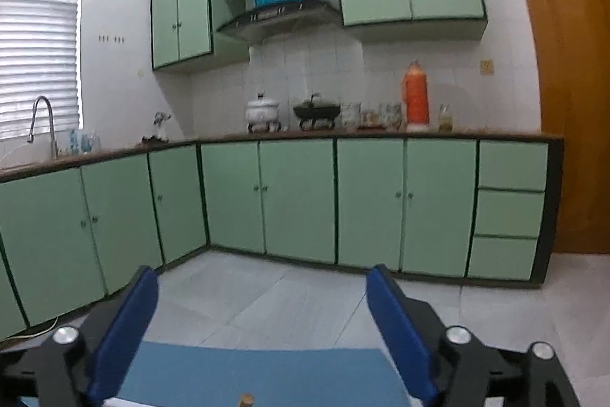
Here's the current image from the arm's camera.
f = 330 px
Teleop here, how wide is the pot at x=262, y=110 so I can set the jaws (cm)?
Approximately 20.7cm.
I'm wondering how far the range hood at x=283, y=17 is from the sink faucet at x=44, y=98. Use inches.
Straight line: 56.4in.
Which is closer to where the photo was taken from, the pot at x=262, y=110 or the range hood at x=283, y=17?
the range hood
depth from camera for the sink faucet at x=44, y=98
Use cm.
Its depth is about 144.9cm.
